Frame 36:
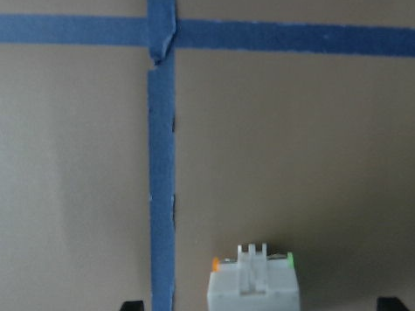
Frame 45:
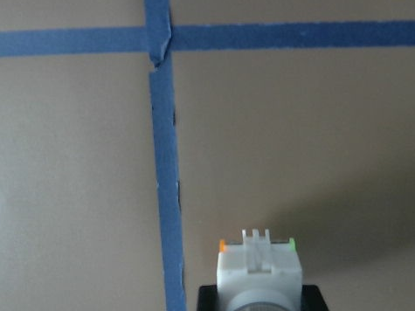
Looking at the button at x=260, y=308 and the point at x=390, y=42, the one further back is the point at x=390, y=42.
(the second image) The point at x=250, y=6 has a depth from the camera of 16.0cm.
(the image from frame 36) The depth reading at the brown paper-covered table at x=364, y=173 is 15.1cm.
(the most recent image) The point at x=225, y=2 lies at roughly 16.1cm from the camera.
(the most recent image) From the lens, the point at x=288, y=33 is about 16.1cm away.
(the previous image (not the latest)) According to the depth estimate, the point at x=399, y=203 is 15.3cm from the camera.
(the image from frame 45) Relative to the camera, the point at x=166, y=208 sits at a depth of 18.5cm.
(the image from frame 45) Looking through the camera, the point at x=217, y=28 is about 16.4cm away.
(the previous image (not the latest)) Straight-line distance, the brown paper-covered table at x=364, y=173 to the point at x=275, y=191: 3.4cm.
